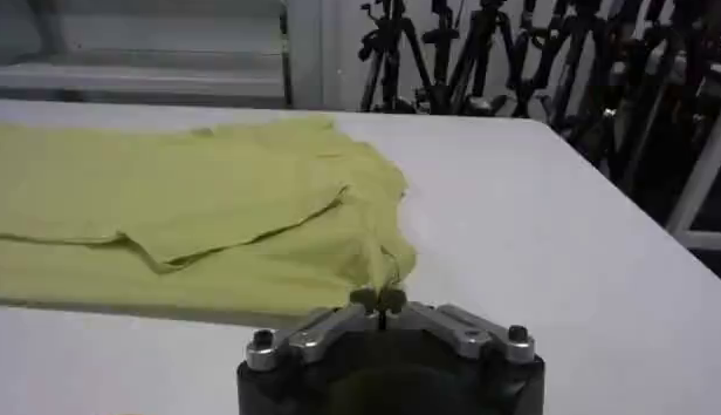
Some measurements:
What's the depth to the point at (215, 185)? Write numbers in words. thirty-eight centimetres
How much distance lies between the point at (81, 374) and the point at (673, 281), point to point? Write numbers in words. thirty-eight centimetres
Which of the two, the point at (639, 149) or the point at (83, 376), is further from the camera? the point at (639, 149)
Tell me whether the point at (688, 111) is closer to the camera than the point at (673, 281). nope
